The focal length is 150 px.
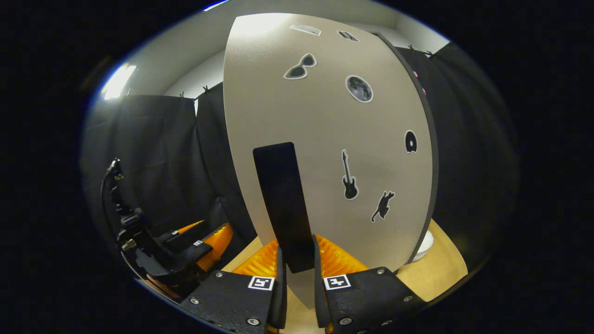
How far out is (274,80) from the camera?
112 mm

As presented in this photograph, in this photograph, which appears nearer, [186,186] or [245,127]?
[245,127]

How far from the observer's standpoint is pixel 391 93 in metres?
0.126

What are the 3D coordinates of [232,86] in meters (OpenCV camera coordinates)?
(-0.060, -0.087, 0.106)

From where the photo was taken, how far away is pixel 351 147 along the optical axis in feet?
0.453

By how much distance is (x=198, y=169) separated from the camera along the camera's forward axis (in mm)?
670

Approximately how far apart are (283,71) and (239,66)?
0.045 meters

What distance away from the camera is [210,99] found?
1.957 ft

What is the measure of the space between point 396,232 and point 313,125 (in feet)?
0.643

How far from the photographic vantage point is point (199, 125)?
0.624m

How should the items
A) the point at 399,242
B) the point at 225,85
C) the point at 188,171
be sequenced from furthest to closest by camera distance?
1. the point at 188,171
2. the point at 399,242
3. the point at 225,85

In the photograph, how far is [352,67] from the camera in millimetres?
119

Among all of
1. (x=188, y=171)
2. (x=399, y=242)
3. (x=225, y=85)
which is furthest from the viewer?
(x=188, y=171)

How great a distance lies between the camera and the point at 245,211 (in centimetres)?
74.9

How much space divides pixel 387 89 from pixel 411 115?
4.8cm

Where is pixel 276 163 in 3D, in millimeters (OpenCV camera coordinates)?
(-17, -7, 117)

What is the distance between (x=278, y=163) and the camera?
0.118 m

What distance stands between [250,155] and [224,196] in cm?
72.1

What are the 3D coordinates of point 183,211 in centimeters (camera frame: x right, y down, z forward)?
(-75.4, 30.5, 72.0)

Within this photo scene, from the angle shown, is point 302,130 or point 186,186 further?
point 186,186

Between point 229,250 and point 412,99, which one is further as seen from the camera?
point 229,250

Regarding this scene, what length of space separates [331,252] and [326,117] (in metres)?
0.136

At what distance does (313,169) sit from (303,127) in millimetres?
44
